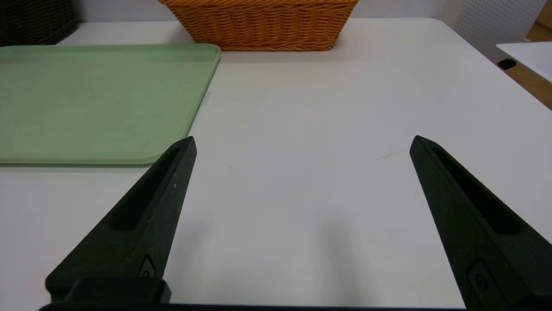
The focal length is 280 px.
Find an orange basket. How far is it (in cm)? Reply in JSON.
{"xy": [244, 25], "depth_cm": 41.5}
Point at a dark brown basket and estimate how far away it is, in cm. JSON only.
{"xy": [39, 22], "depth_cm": 45.9}
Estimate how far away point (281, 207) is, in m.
0.223
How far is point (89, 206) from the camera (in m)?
0.224
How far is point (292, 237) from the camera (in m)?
0.203
